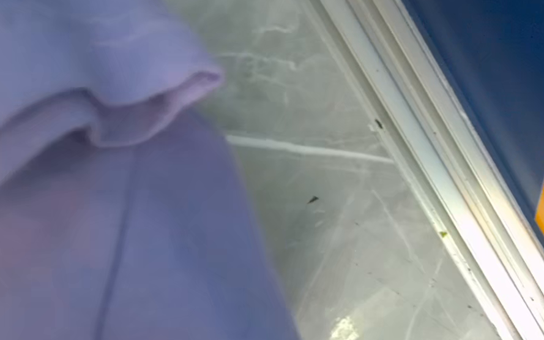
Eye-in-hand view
the spot at pixel column 109, row 315 vs the spot at pixel column 423, row 66 nearer: The spot at pixel column 109, row 315.
the spot at pixel column 526, row 228 depth value: 8 inches.
estimated depth of the spot at pixel column 451, row 168: 8 inches.
lens-to-spot at pixel column 3, row 288 distance: 3 inches.
the spot at pixel column 423, row 66 distance from the spot at pixel column 451, row 168: 2 inches.
viewer distance to the spot at pixel column 342, row 277: 6 inches.
